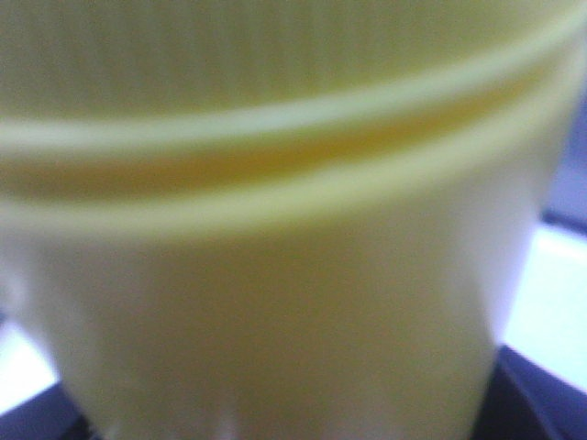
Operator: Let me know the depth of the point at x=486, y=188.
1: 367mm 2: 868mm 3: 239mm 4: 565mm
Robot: 1
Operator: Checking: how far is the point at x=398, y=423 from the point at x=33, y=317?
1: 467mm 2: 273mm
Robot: 2
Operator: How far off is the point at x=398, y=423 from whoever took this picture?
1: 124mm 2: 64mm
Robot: 2
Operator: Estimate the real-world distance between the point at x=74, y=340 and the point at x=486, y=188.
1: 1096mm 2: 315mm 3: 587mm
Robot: 2
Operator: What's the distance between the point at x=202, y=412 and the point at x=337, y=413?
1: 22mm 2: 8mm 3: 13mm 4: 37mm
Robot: 4
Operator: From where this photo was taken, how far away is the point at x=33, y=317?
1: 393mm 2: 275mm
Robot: 2
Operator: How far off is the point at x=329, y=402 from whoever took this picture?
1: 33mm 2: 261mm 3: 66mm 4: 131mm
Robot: 4
